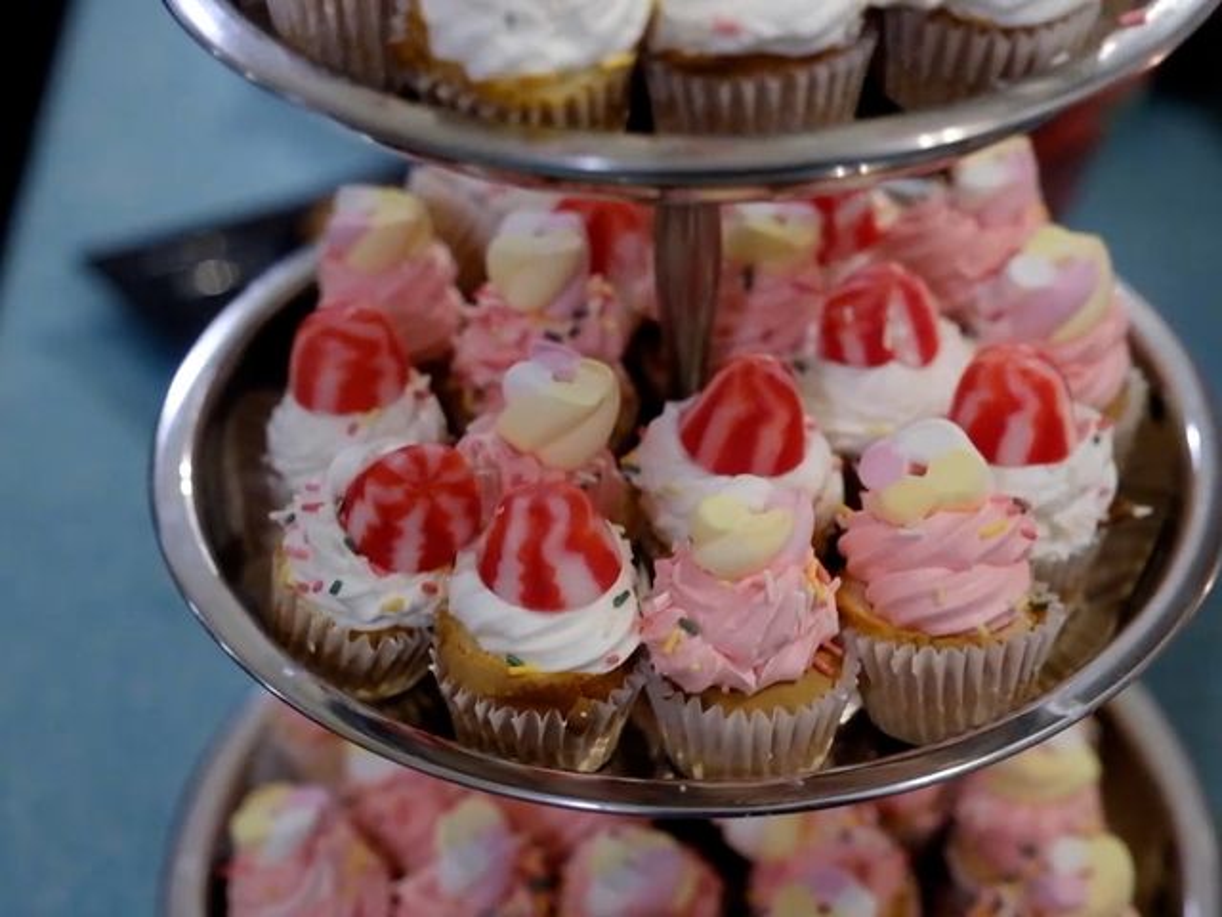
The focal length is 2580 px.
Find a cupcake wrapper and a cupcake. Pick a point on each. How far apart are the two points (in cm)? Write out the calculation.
Cupcake wrapper: at (760, 94), depth ≈ 54.5 cm
Cupcake: at (942, 587), depth ≈ 57.7 cm
Gap across the image ≈ 11.4 cm
Depth gap = 57.7 - 54.5 = 3.2 cm
Distance = sqrt(gap across the image^2 + depth gap^2) = sqrt(11.4^2 + 3.2^2) = 11.8 cm
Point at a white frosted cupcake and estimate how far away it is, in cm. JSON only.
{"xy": [371, 564], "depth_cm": 58.8}
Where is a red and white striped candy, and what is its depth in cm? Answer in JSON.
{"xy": [413, 509], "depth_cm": 57.7}
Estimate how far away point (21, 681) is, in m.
0.798
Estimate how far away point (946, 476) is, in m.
0.574
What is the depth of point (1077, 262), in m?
0.655
